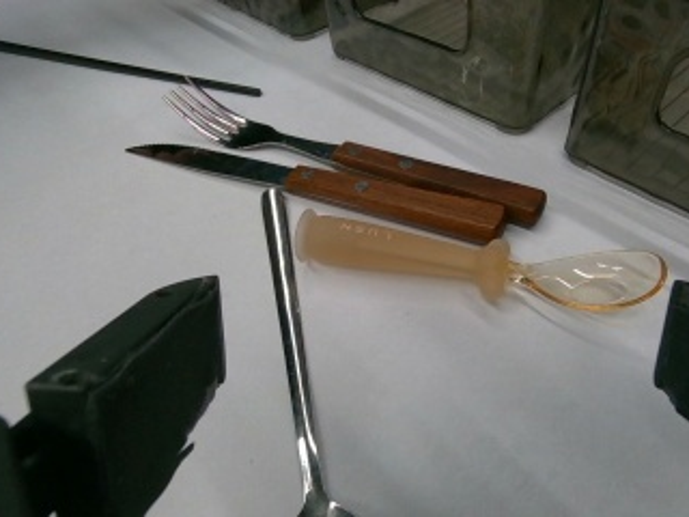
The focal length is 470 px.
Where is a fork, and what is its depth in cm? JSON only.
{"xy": [367, 162], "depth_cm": 20.9}
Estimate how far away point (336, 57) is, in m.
0.297
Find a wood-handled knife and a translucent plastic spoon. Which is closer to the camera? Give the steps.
Wood-handled knife: pixel (345, 188), depth ≈ 19.8 cm
Translucent plastic spoon: pixel (442, 257), depth ≈ 16.9 cm
Comparison: 16.9 < 19.8
Answer: translucent plastic spoon
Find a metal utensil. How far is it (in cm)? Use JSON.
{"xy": [289, 324], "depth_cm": 16.7}
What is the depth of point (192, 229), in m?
0.204
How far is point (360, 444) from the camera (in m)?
0.137
